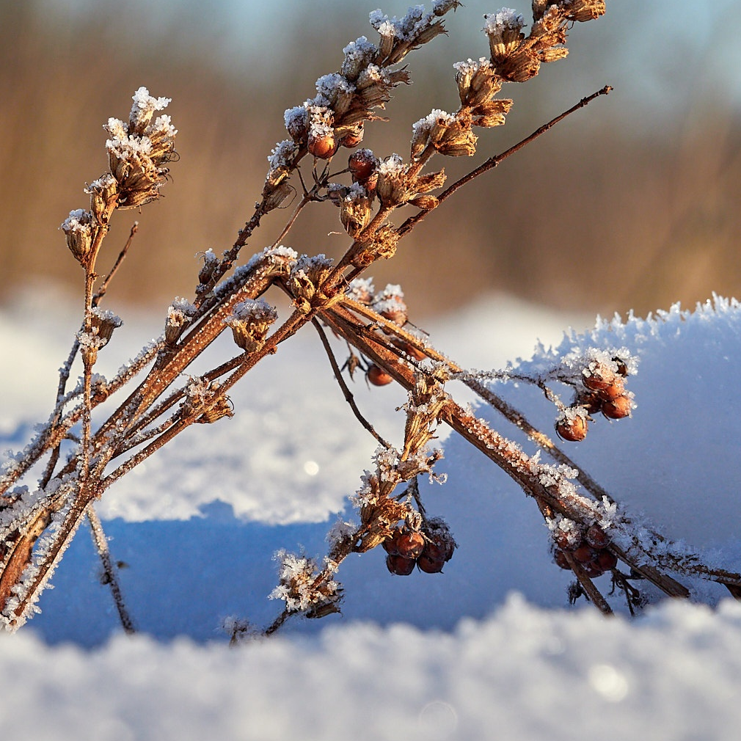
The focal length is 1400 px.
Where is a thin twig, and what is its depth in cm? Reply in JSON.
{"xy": [501, 158], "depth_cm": 19.4}
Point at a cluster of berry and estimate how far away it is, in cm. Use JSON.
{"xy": [596, 398], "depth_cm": 19.6}
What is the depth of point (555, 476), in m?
0.194
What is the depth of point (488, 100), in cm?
19.3
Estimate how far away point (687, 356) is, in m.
0.222
